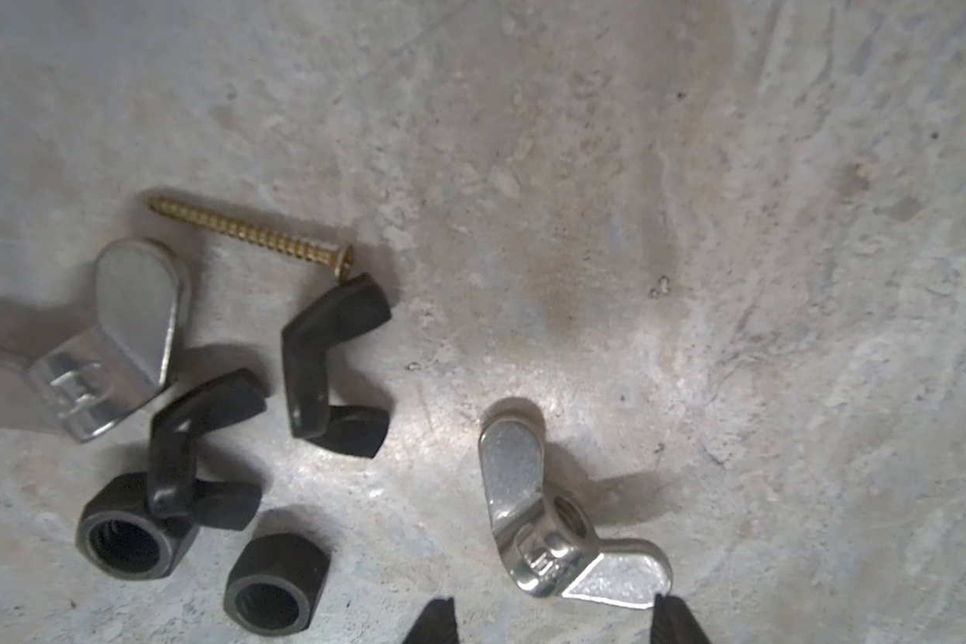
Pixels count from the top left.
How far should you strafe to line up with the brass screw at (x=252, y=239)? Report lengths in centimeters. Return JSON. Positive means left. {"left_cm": 5.6}
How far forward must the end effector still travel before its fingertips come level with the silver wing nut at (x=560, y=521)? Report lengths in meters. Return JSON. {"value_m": 0.026}
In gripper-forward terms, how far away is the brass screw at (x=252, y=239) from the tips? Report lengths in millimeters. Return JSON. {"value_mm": 36}
